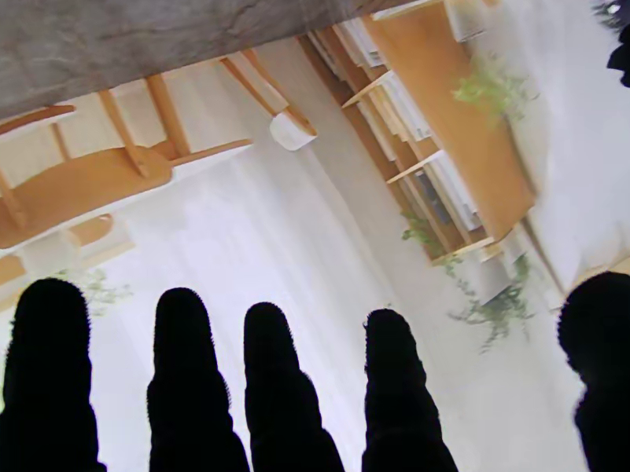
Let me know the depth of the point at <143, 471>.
Somewhere near 369 mm.

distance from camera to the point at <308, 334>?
442 mm, roughly.

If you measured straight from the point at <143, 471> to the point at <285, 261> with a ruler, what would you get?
~226 mm

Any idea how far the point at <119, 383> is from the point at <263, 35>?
That's roughly 396 mm.

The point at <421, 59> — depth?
That's 610 mm.

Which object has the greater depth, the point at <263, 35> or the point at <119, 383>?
Farther: the point at <263, 35>

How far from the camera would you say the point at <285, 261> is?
That's 455 mm.

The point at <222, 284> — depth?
The point at <222, 284> sits about 427 mm away.

